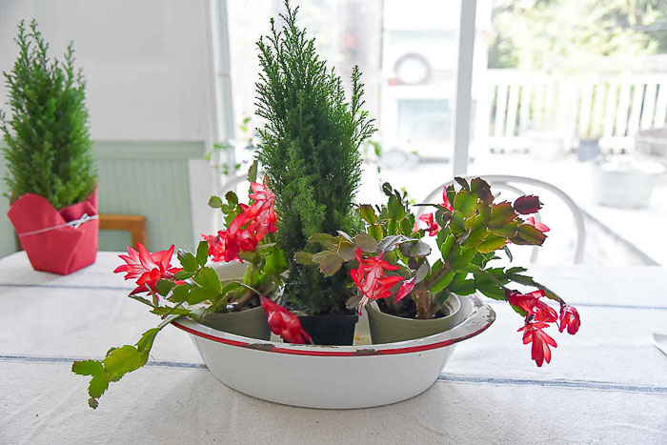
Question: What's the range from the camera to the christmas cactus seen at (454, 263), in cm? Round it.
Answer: 82

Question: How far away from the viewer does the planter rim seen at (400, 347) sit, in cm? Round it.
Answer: 80

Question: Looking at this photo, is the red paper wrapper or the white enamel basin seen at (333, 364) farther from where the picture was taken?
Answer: red paper wrapper

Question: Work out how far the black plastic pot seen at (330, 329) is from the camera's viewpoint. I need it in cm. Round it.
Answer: 88

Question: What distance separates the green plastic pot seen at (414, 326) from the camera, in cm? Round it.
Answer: 85

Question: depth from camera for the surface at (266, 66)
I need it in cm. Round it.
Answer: 85

